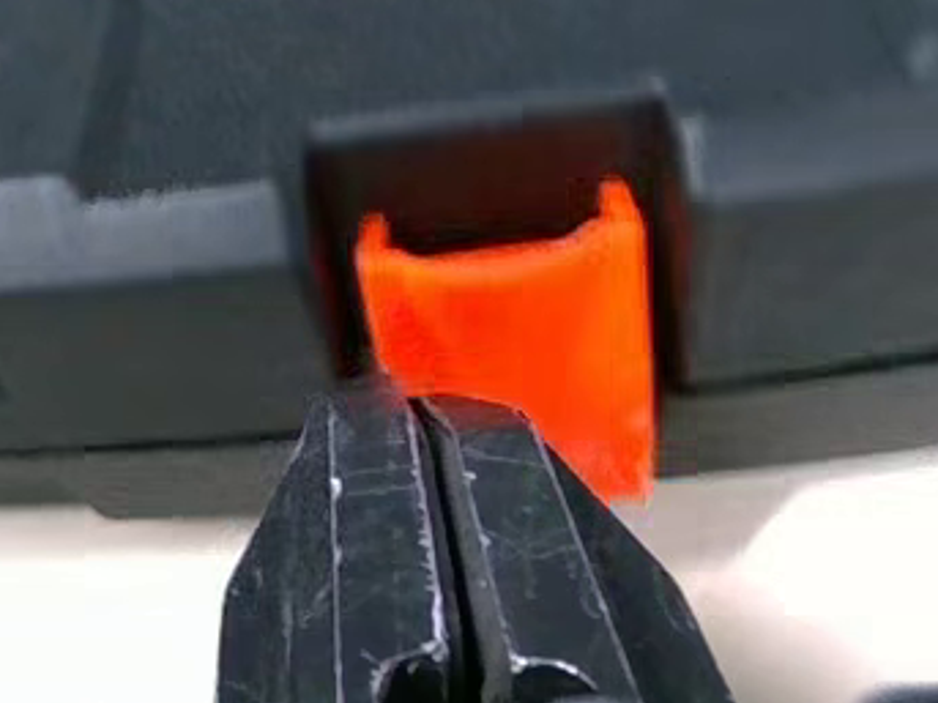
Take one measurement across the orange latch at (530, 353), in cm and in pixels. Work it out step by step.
True size ~ 2.7 cm
Endpoints: (387, 375), (652, 335)
Size in the image = sqrt((652 - 387)**2 + (375 - 335)**2) = 268 px
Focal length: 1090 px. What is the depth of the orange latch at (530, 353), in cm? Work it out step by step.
Distance = focal length * true size / size in the image = 1090 * 2.7 / 268 = 11.0 cm
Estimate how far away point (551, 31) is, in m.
0.113
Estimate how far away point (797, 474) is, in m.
0.133
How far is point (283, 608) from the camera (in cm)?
6.7
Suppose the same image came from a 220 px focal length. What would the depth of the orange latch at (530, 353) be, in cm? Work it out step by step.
Distance = focal length * true size / size in the image = 220 * 2.7 / 268 = 2.2 cm
